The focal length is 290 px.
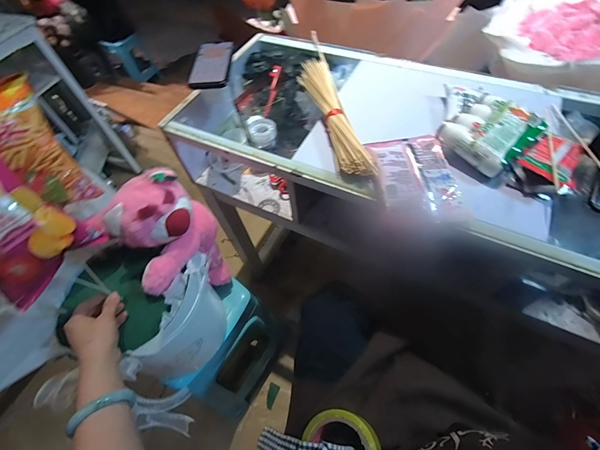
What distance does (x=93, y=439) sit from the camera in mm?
309

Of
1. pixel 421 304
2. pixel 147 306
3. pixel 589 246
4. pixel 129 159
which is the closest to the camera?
pixel 589 246

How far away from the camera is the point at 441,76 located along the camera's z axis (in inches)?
23.94

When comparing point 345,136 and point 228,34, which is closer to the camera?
point 345,136

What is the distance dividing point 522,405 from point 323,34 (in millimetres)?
1407

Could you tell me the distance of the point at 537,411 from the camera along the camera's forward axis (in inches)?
39.13

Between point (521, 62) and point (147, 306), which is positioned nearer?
point (147, 306)

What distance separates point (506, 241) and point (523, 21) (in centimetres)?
77.3

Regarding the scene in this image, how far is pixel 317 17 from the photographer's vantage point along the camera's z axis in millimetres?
832

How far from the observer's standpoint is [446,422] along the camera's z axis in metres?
0.437

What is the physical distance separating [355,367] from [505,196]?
0.356m

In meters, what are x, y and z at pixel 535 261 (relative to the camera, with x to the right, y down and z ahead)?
(0.316, 0.049, 0.388)

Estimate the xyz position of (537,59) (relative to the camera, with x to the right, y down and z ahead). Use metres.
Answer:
(0.547, -0.383, 0.669)

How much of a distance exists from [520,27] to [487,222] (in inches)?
29.09

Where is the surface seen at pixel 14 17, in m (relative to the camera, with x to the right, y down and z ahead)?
(-0.992, -0.722, 1.008)

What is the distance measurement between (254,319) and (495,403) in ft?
3.061

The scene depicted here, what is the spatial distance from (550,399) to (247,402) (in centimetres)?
101.6

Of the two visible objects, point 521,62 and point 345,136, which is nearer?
point 345,136

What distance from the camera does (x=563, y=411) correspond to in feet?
3.129

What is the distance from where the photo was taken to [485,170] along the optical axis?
445 mm

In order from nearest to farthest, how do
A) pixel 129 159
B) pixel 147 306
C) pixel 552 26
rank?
pixel 147 306, pixel 552 26, pixel 129 159

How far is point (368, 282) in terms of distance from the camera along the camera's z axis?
1.266 metres

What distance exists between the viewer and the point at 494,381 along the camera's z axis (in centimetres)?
105.4
